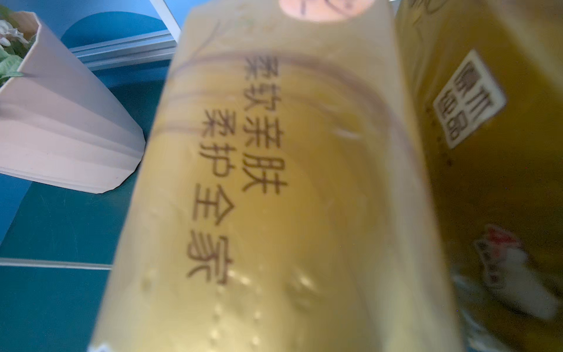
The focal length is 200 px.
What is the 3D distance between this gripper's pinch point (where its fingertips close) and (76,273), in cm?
39.2

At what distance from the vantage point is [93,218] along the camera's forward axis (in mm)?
339

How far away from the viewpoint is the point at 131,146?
33.9cm

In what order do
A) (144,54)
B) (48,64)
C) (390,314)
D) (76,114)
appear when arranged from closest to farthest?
(390,314) < (48,64) < (76,114) < (144,54)

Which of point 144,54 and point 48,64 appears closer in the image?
point 48,64

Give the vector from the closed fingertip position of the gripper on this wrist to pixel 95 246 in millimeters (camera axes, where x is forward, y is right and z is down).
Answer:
(224, -299, 41)

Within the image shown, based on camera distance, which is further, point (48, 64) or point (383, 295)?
point (48, 64)

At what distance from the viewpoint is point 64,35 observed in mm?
391

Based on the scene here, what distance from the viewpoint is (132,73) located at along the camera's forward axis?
1.360 ft

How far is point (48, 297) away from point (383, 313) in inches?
19.04

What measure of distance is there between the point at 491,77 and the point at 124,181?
17.83 inches

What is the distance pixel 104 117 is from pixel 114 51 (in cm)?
18.2

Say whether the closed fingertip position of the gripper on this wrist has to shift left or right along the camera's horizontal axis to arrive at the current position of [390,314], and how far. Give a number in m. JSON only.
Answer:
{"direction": "right", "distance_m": 0.028}

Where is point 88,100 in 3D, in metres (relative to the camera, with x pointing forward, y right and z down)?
(0.267, -0.258, -0.109)

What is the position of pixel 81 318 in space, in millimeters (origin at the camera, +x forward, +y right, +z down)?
(284, -287, 180)

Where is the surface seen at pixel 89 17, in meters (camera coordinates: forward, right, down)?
(0.363, -0.348, -0.291)

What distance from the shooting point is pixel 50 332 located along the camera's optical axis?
28.6cm

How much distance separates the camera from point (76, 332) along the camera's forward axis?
0.915ft

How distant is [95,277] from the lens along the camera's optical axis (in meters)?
0.302

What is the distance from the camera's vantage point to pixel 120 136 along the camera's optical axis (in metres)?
0.317

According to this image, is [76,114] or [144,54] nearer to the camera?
[76,114]

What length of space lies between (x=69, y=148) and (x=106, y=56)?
0.777 ft

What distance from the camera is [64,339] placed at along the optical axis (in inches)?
10.98

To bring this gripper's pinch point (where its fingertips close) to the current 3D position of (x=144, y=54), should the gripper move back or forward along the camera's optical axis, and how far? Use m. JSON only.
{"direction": "forward", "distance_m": 0.276}

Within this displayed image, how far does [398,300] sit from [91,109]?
0.383 m

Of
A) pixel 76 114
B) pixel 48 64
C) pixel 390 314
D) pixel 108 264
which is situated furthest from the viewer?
pixel 108 264

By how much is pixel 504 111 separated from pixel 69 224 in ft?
1.737
